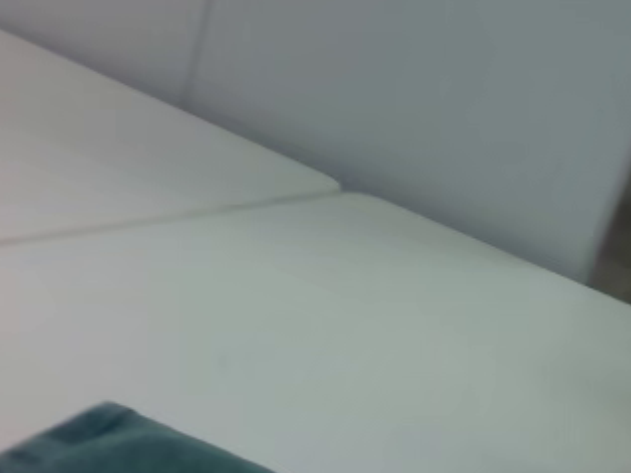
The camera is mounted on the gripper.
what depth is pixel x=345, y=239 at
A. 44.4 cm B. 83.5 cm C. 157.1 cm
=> B.
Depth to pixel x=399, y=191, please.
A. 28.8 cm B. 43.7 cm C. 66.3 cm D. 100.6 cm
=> D.
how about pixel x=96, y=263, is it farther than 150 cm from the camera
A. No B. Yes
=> A.
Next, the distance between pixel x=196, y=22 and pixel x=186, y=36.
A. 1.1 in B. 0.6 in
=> B.
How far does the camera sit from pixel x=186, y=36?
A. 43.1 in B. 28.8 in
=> A.
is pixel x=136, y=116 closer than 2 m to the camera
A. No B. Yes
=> B.
